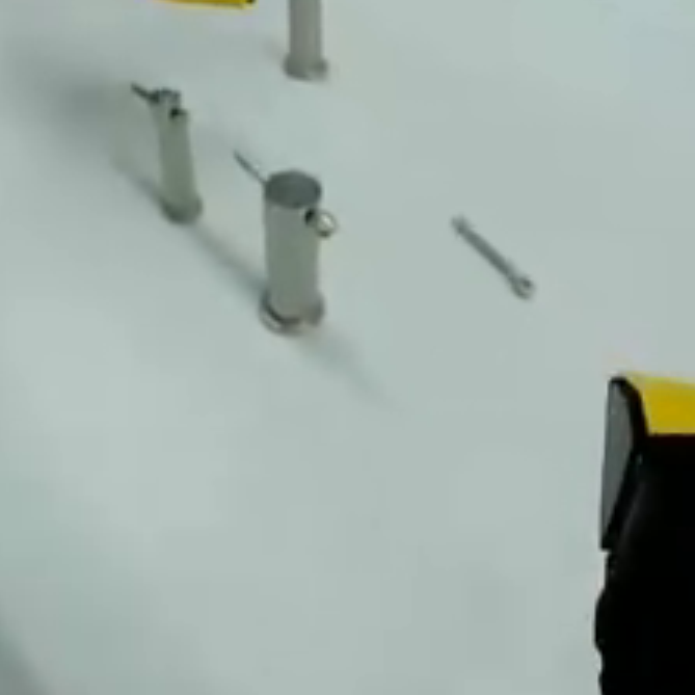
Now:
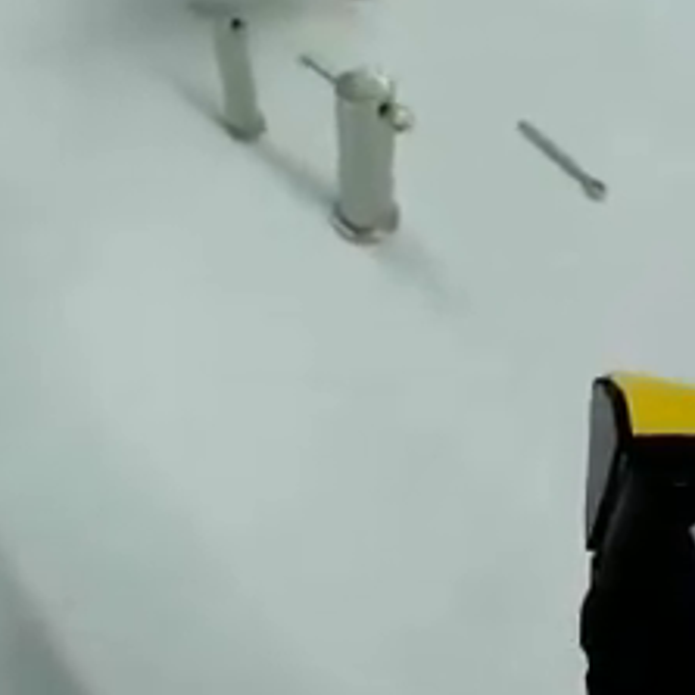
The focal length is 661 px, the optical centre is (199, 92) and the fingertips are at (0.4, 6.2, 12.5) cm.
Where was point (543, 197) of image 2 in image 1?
[473, 294]
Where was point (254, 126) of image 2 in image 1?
[190, 206]
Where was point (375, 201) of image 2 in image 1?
[302, 292]
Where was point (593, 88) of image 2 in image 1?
[533, 182]
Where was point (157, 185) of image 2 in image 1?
[91, 262]
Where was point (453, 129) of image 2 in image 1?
[387, 222]
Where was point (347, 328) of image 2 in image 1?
[270, 417]
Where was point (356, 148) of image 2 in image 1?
[284, 242]
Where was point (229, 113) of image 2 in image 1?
[166, 192]
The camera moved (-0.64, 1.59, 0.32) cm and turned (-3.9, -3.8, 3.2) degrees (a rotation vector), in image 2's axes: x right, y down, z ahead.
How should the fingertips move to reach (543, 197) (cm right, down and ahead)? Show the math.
Same point in image 1: (473, 294)
Lens distortion: too large to triangulate
Depth ~ 23.0 cm
Right of the camera ~ 13.4 cm
Down from the camera ~ 4.1 cm
From the fingertips = (right, down, depth) - fingertips = (13.4, 4.1, 23.0) - (0.4, 6.2, 12.5) = (13.0, -2.1, 10.5) cm
Would closing now pinch that exact spot? no
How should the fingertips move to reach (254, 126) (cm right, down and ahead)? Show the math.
Same point in image 1: (190, 206)
Lens distortion: too large to triangulate
Depth ~ 28.9 cm
Right of the camera = (x - centre x) * depth / focal length = (254 - 199) * 28.9 / 661 = 2.4 cm
Down from the camera = (y - centre y) * depth / focal length = (126 - 92) * 28.9 / 661 = 1.5 cm
From the fingertips = (right, down, depth) - fingertips = (2.4, 1.5, 28.9) - (0.4, 6.2, 12.5) = (2.0, -4.7, 16.4) cm
Would closing now pinch that exact spot? no
